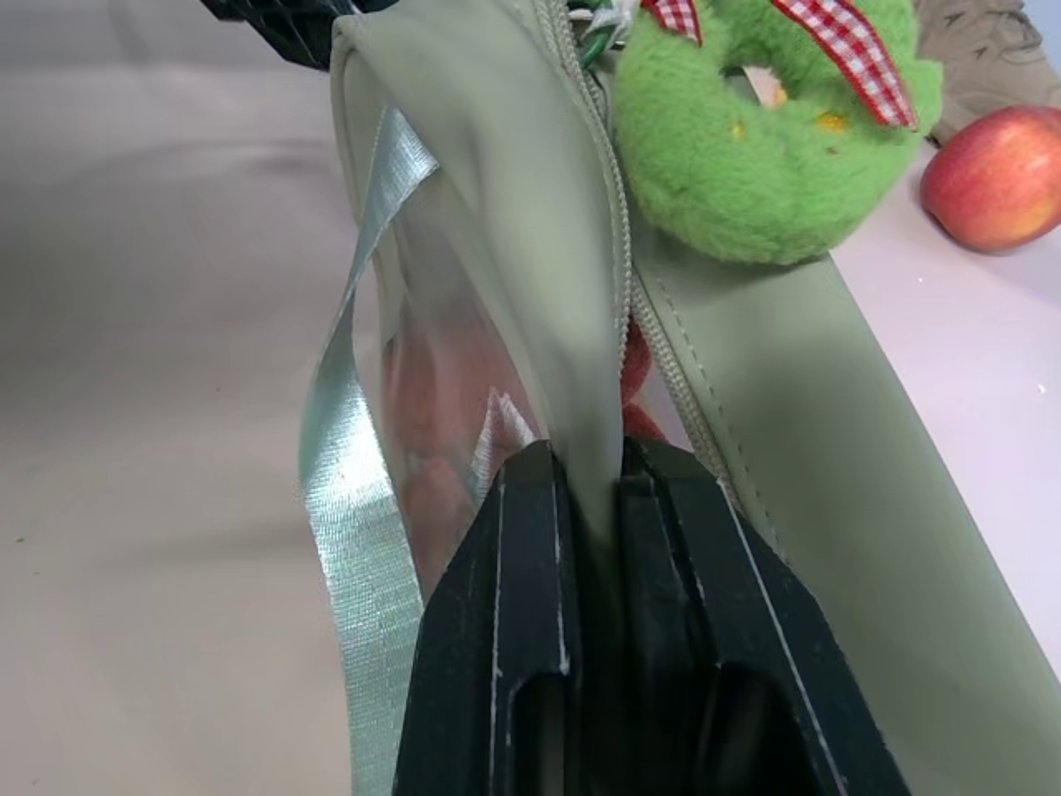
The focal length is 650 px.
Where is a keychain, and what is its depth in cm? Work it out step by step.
Position in the image: (746, 151)
Edges: (615, 132), (919, 132)
Span in pixels = 919 − 615 = 304 px
True span ≈ 5.0 cm
Distance from the camera = focal length × true span / span in pixels = 650 × 5.0 / 304 = 10.7 cm
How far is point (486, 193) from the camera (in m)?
0.10
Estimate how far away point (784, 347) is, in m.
0.11
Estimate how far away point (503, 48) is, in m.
0.11
